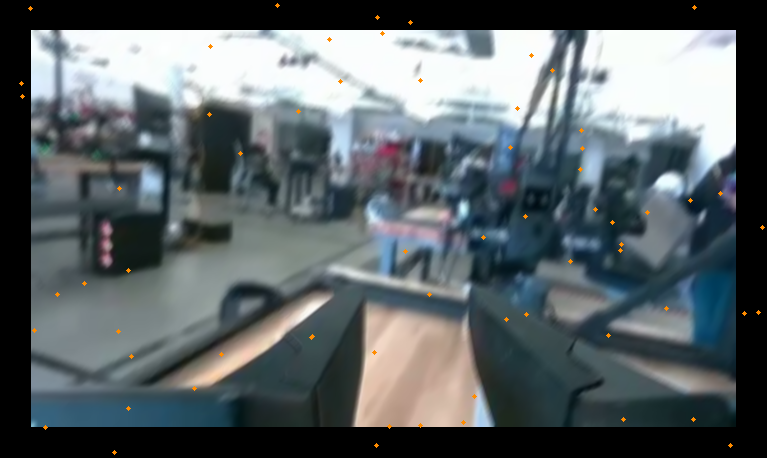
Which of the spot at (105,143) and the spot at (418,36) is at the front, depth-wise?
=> The spot at (105,143), I think.
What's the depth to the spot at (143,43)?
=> It's 4.59 m away.
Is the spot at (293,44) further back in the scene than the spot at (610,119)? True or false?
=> True
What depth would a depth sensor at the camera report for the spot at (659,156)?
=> Estimated at 3.72 m.
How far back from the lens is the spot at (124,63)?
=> Roughly 4.49 m from the viewpoint.
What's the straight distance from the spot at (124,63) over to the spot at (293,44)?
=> They're about 1.85 m apart.
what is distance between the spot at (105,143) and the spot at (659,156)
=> approx 5.04 m
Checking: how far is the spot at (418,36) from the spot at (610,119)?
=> About 2.25 m.
